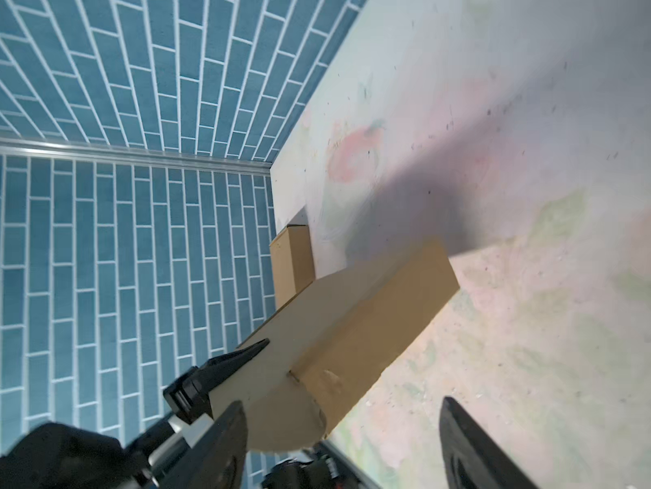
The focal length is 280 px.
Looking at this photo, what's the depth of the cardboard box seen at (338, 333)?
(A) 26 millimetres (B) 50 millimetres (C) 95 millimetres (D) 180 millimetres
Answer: (D)
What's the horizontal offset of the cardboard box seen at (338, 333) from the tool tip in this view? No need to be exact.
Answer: 2 millimetres to the right
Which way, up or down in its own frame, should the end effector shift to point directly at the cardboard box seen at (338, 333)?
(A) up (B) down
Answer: (B)
